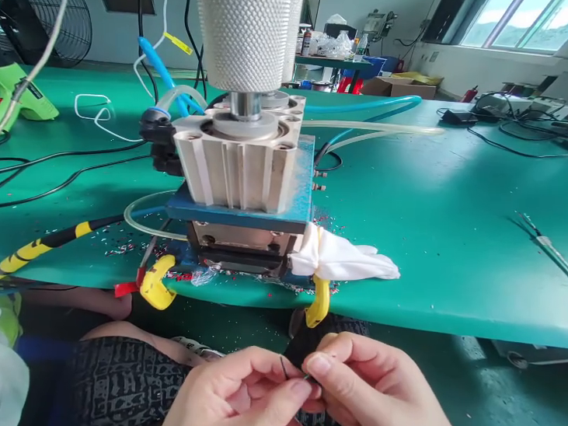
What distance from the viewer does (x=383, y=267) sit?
0.23m

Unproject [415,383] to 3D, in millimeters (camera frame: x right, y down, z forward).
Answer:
(92, 159, 176)

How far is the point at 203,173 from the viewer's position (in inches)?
4.53

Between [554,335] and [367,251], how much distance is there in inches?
7.98

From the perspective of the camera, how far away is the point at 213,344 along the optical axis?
85.5 cm

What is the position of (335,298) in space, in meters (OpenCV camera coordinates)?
(0.053, 0.118, 0.254)

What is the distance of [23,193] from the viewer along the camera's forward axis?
1.166 feet

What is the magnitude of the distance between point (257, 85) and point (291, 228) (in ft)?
0.29

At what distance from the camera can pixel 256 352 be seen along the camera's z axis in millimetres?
188

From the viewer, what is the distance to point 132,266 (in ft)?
0.97

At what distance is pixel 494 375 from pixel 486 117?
1257 millimetres

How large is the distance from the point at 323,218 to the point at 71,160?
0.47 meters

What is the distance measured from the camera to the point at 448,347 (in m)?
0.95

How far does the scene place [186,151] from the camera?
10.5 centimetres

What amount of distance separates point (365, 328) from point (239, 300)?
34.6 cm

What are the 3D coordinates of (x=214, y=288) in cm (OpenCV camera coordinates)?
(-7.3, 10.6, 25.3)

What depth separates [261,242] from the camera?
0.602 feet
